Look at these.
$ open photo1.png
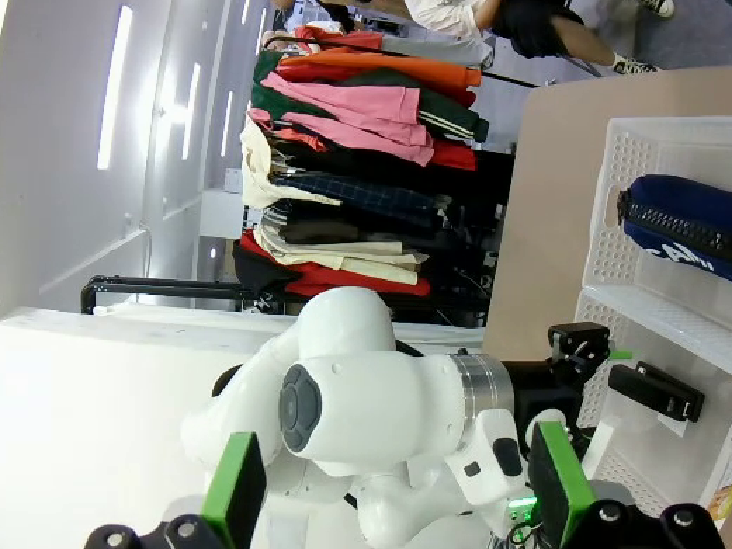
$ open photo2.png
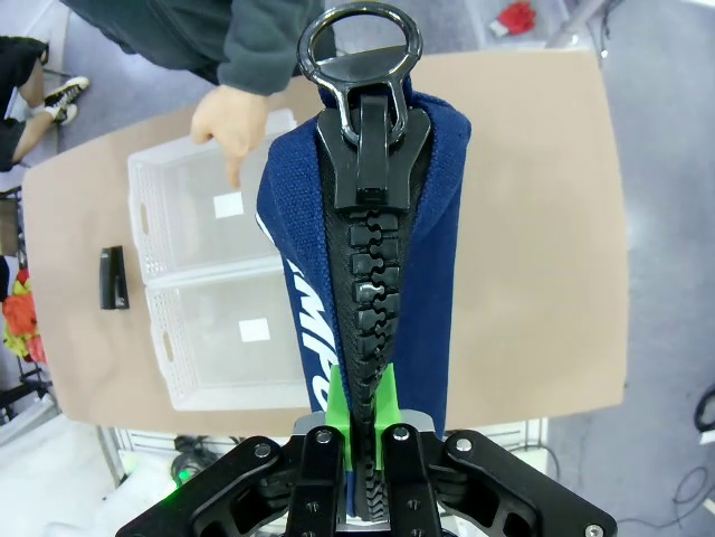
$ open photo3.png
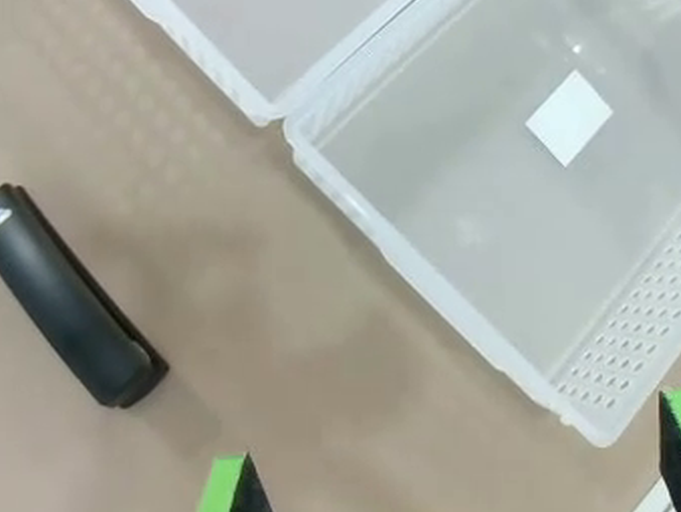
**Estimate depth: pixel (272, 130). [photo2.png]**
1.9 feet.

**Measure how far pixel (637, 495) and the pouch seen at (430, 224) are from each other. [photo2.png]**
~7.5 feet

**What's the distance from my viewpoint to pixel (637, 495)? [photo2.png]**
Around 4.9 feet.

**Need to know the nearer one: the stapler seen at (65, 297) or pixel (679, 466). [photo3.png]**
That would be pixel (679, 466).

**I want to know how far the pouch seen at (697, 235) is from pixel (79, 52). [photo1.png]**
10.3 feet

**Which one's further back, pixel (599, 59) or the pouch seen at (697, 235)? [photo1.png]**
Pixel (599, 59), it's more distant.

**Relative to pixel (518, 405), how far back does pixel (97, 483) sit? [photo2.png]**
It's 3.4 feet deeper.

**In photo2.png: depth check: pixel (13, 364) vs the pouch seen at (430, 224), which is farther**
Pixel (13, 364) lies farther out.

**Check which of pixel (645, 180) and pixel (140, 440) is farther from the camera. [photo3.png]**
Pixel (645, 180), I'd say.

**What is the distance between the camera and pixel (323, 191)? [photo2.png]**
Its depth is about 0.3 feet.

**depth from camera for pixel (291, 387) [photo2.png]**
The camera is 2.1 feet from pixel (291, 387).

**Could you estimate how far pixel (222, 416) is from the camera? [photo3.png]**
Depth: 1.2 feet.

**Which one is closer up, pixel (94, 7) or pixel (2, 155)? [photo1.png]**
Pixel (2, 155).

